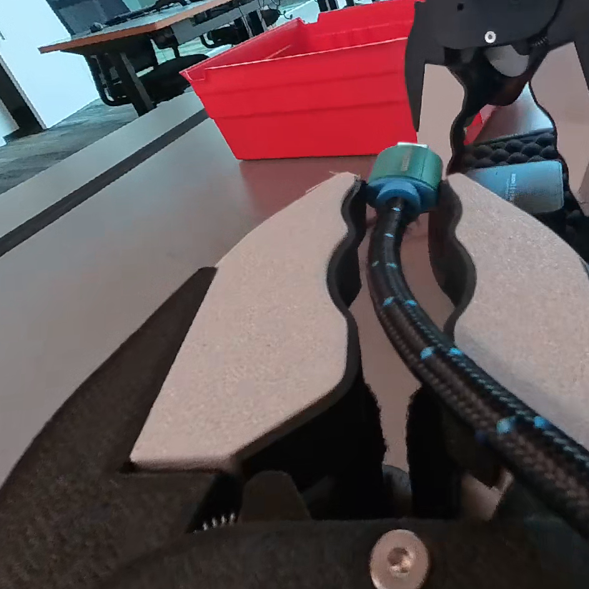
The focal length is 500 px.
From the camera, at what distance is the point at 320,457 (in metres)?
0.08

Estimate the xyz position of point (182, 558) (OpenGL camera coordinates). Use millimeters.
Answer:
(-10, -25, -58)

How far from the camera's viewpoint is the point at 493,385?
69 mm

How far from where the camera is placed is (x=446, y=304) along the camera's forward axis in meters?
0.26

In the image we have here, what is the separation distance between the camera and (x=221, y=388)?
0.08 meters

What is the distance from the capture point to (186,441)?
0.07m

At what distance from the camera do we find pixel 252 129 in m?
0.51

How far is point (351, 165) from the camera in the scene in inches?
17.67

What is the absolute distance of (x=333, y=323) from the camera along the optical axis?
0.08 metres

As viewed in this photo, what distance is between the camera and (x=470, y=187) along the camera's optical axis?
0.359 feet
